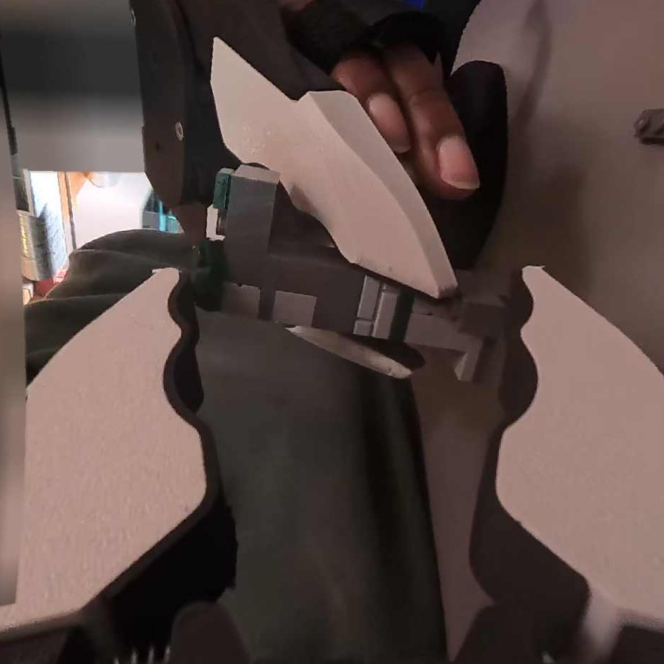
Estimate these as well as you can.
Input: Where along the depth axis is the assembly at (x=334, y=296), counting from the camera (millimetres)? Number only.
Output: 134
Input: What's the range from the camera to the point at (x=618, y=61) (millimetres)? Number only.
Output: 185
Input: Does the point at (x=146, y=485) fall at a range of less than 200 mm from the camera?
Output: Yes.
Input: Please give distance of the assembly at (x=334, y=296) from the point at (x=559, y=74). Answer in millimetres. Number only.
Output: 162
